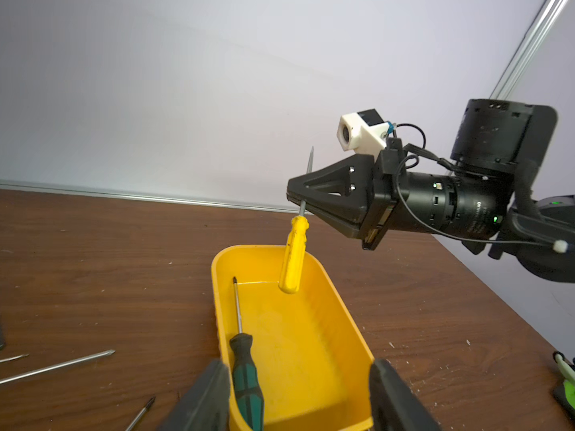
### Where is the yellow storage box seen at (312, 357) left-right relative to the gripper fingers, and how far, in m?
Looks like 0.022 m right.

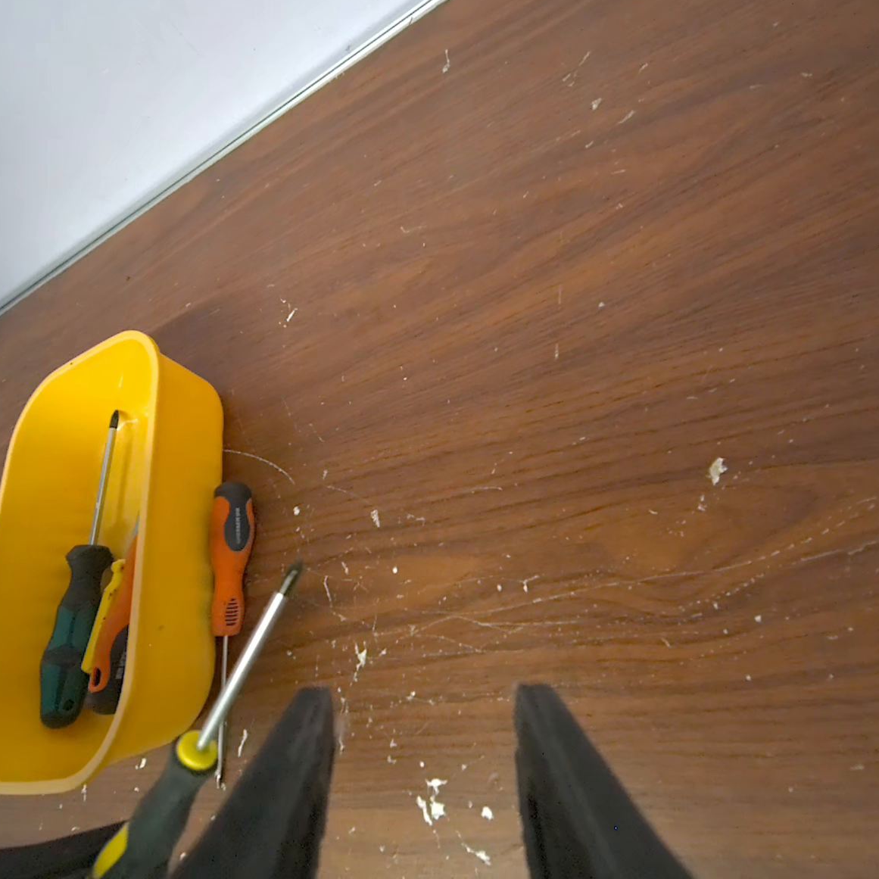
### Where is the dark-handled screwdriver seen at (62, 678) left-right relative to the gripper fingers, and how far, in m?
Looks like 0.227 m left.

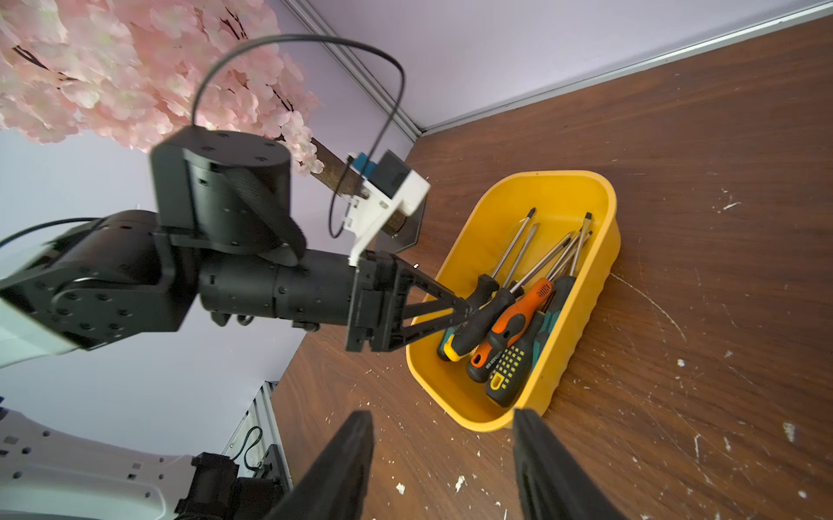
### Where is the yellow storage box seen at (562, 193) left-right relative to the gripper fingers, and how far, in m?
Looks like 0.145 m right.

